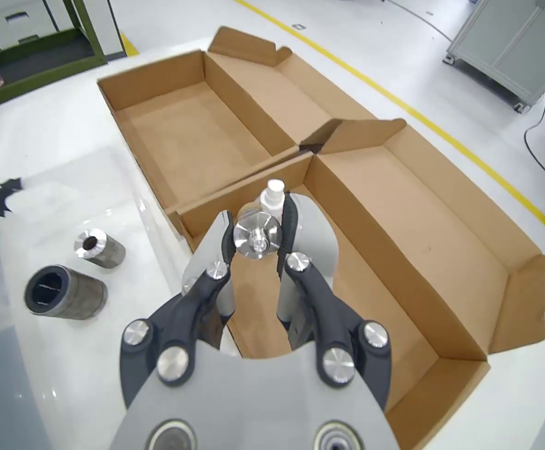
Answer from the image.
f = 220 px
Where along the depth axis is the point at (383, 93), counting from the camera?
Approx. 5.3ft

For this photo, is the point at (425, 113) or the point at (118, 270) closer to the camera?
The point at (118, 270)

Which of the two, the point at (308, 40) or the point at (87, 254), is further from the camera?
The point at (308, 40)

Give me the range from the camera to the point at (126, 124).
Approx. 1.3ft

What's the depth of the point at (335, 64) in this frame?
Approx. 5.7ft

